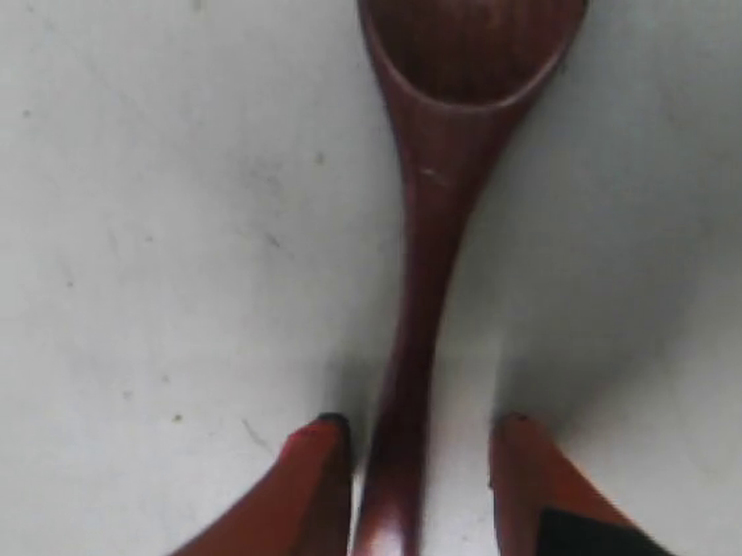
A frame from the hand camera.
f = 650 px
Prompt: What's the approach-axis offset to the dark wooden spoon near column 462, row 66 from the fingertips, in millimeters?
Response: 7

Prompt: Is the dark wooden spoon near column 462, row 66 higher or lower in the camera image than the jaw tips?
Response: Higher.

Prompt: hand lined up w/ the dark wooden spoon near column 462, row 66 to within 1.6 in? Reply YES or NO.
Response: NO.

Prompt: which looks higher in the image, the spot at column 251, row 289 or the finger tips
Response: The spot at column 251, row 289.

